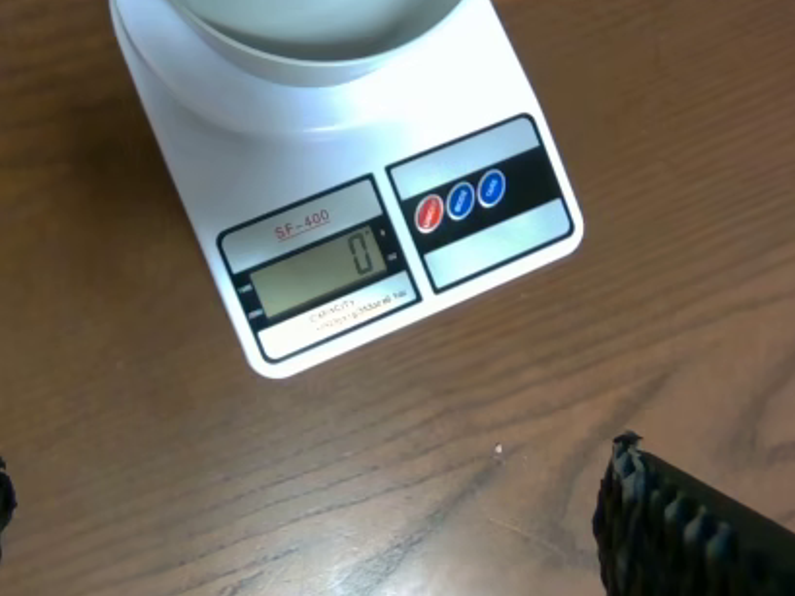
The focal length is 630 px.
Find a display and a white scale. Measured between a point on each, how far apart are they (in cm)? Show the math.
Display: pixel (345, 261), depth: about 25.0 cm
White scale: pixel (374, 191), depth: about 25.3 cm
Difference in the image plane: about 3.0 cm
Depth difference = 25.3 - 25.0 = 0.3 cm
Straight-line distance = sqrt(difference in the image plane^2 + depth difference^2) = sqrt(3.0^2 + 0.3^2) = 3.0 cm
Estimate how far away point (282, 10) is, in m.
0.24
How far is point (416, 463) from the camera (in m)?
0.26
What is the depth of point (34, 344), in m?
0.25
